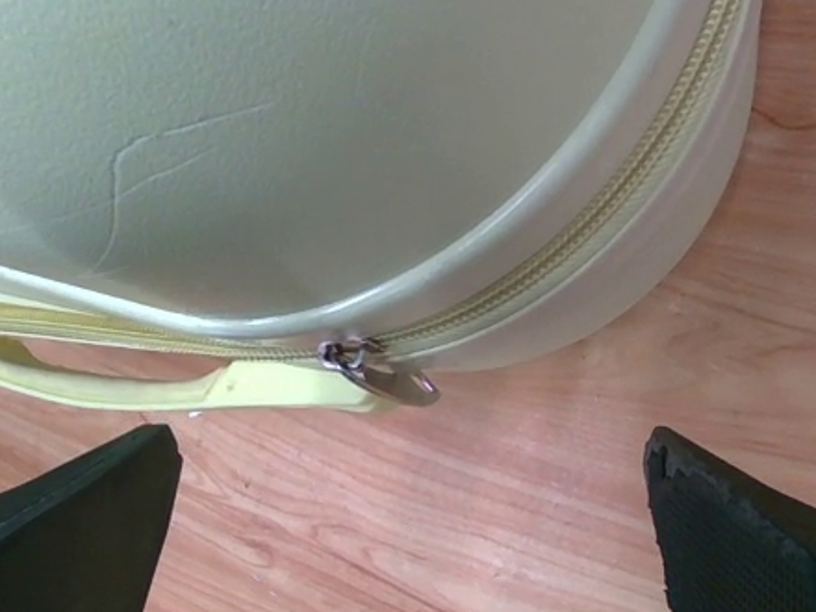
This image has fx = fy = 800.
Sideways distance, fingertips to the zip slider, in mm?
Left 12 mm.
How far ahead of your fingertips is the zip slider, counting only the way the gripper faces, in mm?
25 mm.
